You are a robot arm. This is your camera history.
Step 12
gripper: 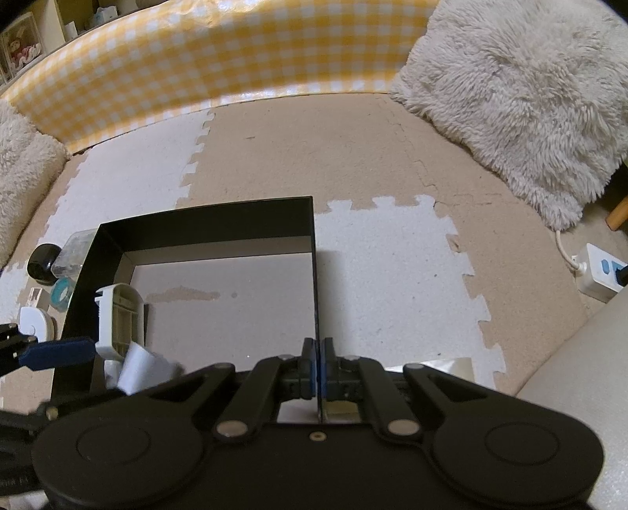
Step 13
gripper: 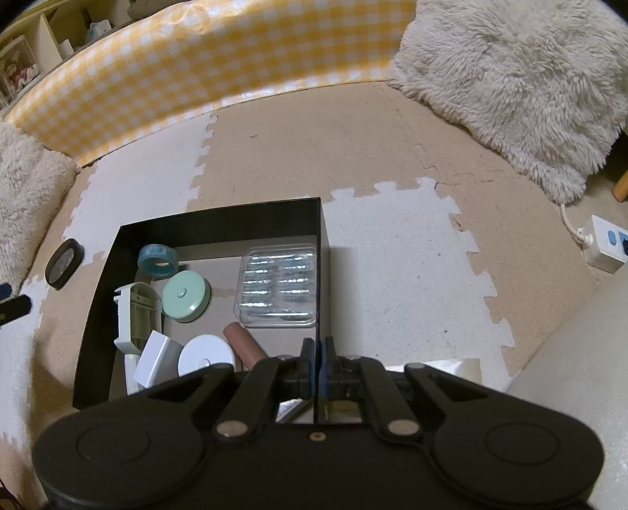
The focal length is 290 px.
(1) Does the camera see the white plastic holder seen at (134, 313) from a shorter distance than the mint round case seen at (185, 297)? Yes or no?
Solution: yes
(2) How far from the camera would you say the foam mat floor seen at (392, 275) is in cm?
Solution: Close to 25 cm.
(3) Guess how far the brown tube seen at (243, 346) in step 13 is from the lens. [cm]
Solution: 21 cm or so.
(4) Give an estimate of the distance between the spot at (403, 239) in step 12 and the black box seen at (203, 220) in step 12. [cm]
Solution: Looks like 18 cm.
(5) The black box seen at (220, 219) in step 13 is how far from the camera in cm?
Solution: The depth is 23 cm.
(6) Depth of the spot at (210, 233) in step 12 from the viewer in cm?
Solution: Depth: 23 cm.
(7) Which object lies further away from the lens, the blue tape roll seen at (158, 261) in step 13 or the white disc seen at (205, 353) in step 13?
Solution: Farther: the blue tape roll
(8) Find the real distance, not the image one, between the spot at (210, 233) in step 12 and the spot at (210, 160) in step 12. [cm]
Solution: Just about 18 cm.
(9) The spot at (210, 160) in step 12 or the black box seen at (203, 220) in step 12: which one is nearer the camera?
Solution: I'd say the black box seen at (203, 220) in step 12.
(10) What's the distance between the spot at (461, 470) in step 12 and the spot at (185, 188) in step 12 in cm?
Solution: About 37 cm.
